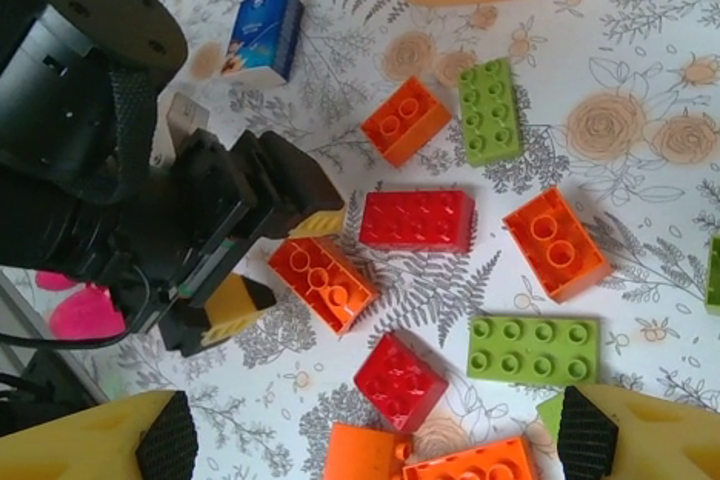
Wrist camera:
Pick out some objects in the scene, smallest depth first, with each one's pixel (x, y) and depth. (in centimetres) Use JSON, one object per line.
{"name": "orange toy brick", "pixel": [566, 262], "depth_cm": 29.4}
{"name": "green toy brick", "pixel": [517, 350], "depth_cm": 29.5}
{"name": "red toy brick", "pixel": [399, 383], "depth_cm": 31.3}
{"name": "red toy brick", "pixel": [416, 220], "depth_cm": 33.9}
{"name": "green toy brick", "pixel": [491, 131], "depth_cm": 34.7}
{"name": "orange toy brick", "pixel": [316, 270], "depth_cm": 35.9}
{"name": "orange toy brick", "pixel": [411, 117], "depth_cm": 36.9}

